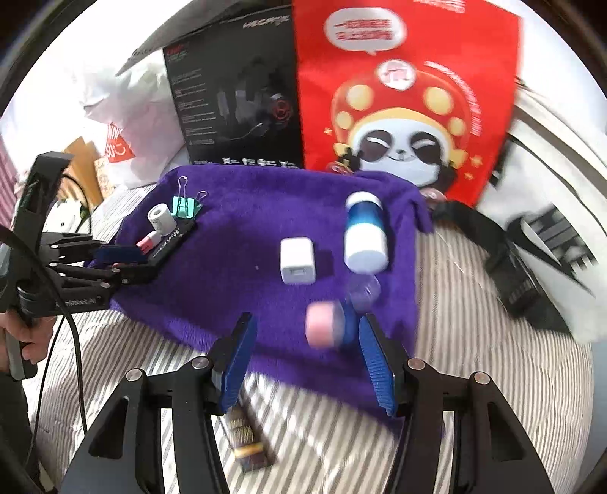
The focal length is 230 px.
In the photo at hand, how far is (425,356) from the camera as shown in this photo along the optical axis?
0.516 ft

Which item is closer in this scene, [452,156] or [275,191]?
[452,156]

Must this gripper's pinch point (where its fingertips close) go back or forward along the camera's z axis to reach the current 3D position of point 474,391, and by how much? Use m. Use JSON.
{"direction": "back", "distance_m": 0.075}

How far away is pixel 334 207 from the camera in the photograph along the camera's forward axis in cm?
25.7

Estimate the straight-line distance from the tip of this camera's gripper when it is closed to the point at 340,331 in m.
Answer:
0.036

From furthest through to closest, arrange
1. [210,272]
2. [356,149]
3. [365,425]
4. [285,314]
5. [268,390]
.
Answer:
[356,149] → [210,272] → [285,314] → [268,390] → [365,425]

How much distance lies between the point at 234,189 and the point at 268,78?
0.150 metres

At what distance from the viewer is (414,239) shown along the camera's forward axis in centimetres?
18.7

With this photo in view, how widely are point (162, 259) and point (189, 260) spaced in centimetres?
3.3

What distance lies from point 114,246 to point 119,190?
0.306m

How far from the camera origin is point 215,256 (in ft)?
0.741

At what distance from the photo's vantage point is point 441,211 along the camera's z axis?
22.5 cm

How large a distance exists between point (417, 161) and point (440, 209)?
6.0 cm

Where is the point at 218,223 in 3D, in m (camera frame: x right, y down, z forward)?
(-0.105, -0.040, 0.256)

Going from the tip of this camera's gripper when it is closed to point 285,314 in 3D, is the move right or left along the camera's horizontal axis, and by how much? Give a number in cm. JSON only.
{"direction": "left", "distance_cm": 2.0}

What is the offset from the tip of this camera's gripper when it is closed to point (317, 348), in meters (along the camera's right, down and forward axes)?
(0.006, 0.031, 0.036)

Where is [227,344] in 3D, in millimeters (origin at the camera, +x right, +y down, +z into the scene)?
(-32, 34, 83)

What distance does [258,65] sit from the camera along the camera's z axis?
0.652ft

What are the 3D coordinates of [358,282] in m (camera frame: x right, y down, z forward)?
(0.042, 0.021, 0.193)

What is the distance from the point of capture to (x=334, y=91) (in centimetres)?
19.5

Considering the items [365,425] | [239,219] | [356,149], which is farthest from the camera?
[239,219]

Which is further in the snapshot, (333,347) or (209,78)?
(209,78)

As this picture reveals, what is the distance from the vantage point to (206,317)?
0.604 feet

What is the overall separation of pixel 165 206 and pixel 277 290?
0.177 m

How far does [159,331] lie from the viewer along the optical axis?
0.169m

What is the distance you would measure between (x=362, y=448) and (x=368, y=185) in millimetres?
240
